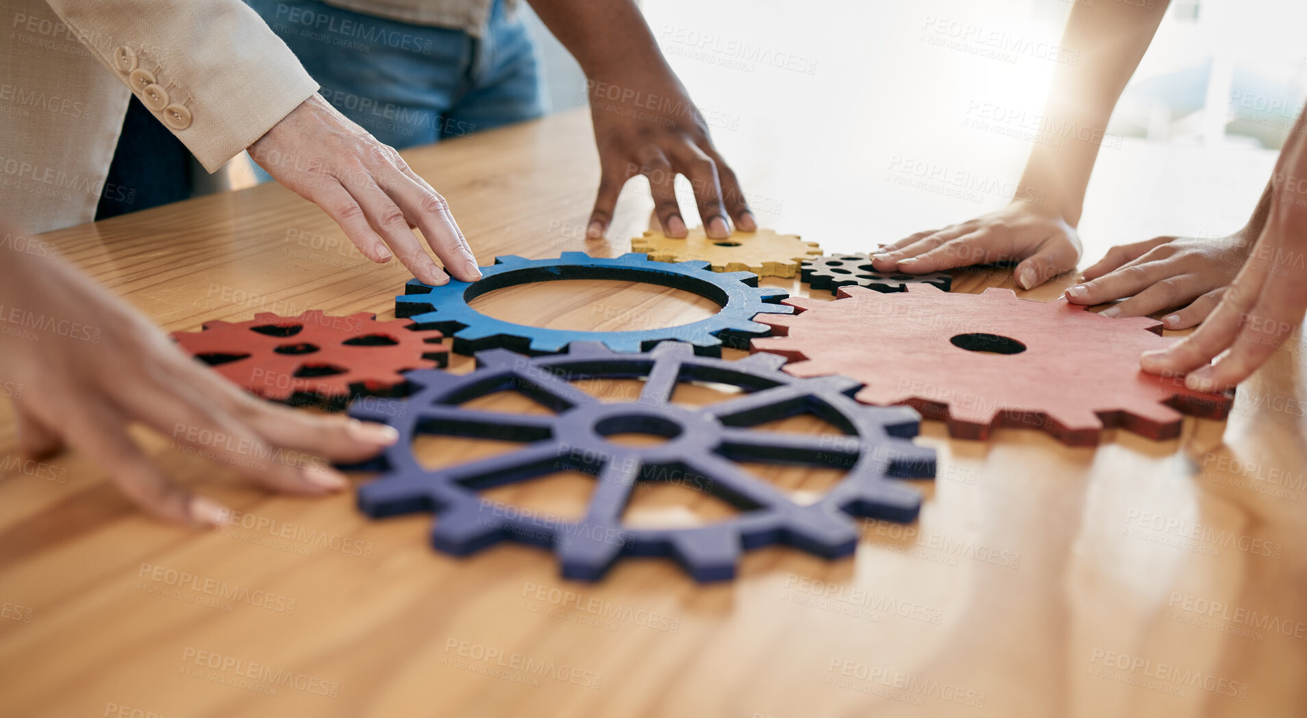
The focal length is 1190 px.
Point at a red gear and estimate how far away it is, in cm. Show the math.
Position in the image: (992, 362)
Edges: (757, 319), (1231, 401)
Size in the image = sqrt((1231 - 757)**2 + (401 - 319)**2) = 481 px
Actual size ~ 28.6 cm
Distance from the camera = focal length * actual size / size in the image = 1190 * 28.6 / 481 = 70.8 cm
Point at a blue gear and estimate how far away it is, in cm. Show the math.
Position in the image: (629, 464)
Edges: (362, 464), (931, 464)
Size in the image = 931 - 362 = 569 px
Actual size ~ 27.4 cm
Distance from the camera = focal length * actual size / size in the image = 1190 * 27.4 / 569 = 57.3 cm
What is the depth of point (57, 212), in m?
0.99
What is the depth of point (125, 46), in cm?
82.0
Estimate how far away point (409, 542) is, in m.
0.53
